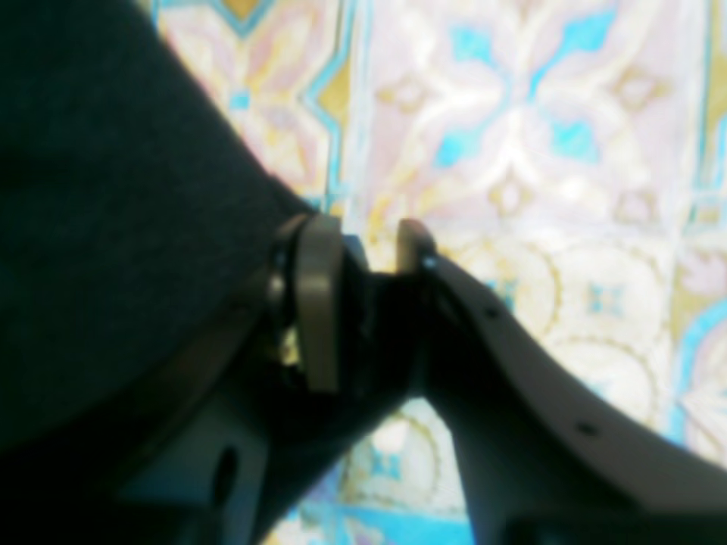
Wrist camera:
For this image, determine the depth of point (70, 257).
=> About 14cm.
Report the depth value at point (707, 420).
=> Maybe 12cm.
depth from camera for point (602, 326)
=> Around 12cm.
